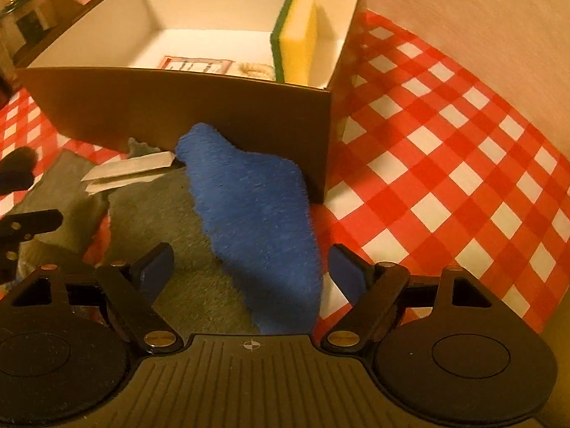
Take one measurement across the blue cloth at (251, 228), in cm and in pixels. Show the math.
Physical size ≈ 6.5 cm
Edge pixels: (211, 242), (308, 209)
Size in the image = √((308 - 211)² + (242 - 209)²) = 102 px
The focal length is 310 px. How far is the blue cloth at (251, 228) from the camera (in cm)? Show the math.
Distance = focal length × physical size / size in the image = 310 × 6.5 / 102 = 19.8 cm
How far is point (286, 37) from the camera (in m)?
0.270
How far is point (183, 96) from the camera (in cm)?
19.5
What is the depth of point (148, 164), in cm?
24.9
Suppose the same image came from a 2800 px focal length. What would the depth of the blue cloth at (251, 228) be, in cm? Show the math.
Distance = focal length × physical size / size in the image = 2800 × 6.5 / 102 = 178.4 cm
